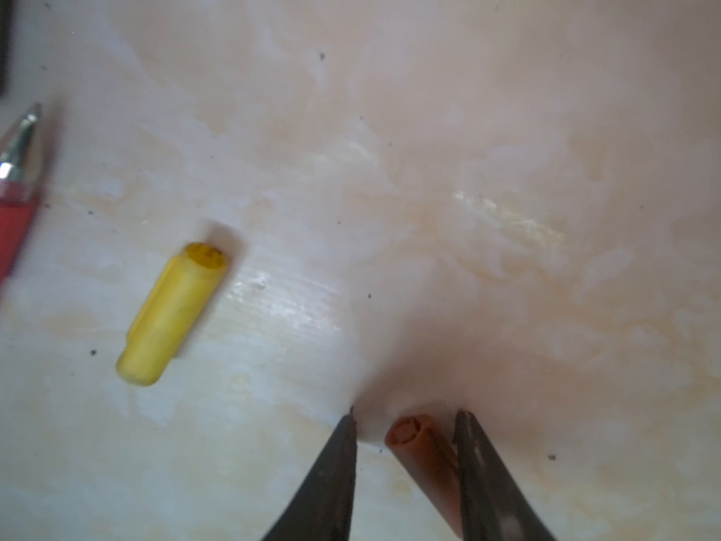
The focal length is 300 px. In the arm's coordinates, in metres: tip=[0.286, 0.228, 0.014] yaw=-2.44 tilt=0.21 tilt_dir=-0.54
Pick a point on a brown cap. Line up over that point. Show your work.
Brown cap: pixel (420, 452)
Spot straight below the gripper: (401, 430)
Gap right in the image ≈ 0.006 m
Gap up in the image ≈ 0.000 m
Image right, in the arm's axes = (cos(yaw), sin(yaw)) = (cos(-2.44), sin(-2.44)) = (-0.764, -0.645)
Image up, in the arm's axes = (-sin(yaw), cos(yaw)) = (0.645, -0.764)
Move = gap right × image right + gap up × image up = 0.006 × (-0.764, -0.645) + 0.000 × (0.645, -0.764) = (-0.005, -0.004) m
Goal = tip + move = (0.286, 0.228) + (-0.005, -0.004) = (0.281, 0.224) m
Distance to move = √((-0.005)² + (-0.004)²) = 0.006 m
Lined up before moving (within 0.02 m)? 0.006 < 0.02, so yes
